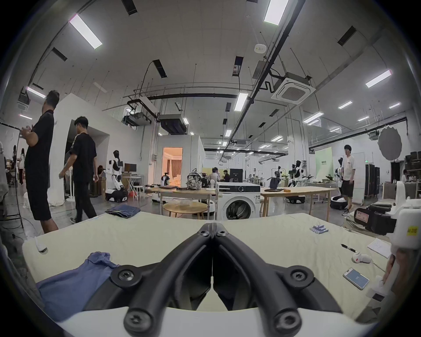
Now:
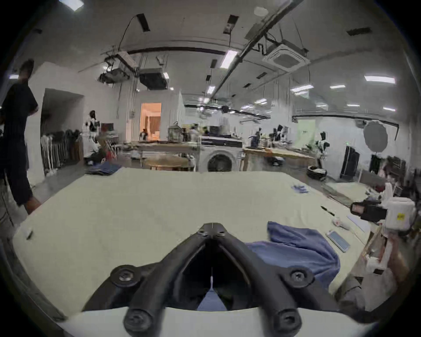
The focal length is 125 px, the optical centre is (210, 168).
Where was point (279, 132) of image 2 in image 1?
[297, 168]
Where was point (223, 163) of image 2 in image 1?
[242, 208]
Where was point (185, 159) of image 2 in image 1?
[204, 204]
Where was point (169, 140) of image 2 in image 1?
[188, 186]
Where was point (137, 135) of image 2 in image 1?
[159, 178]
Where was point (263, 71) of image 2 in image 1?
[274, 108]
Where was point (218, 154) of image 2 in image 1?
[236, 200]
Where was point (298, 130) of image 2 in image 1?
[317, 162]
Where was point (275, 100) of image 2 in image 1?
[290, 135]
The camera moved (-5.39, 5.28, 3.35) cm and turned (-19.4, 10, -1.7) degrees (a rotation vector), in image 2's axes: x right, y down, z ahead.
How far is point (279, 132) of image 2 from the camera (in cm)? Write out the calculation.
Match in image 1: (297, 168)
Lens distortion: too large to triangulate
Estimated depth ≈ 407.2 cm
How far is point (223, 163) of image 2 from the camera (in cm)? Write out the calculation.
Match in image 1: (242, 208)
Lens distortion: small
Without the rotation = (242, 208) rotated by (19.4, -10, 1.7) degrees = (218, 164)
Disparity in x = 218 − 223 = -5 px, too small to triangulate
Estimated depth ≈ 176.8 cm
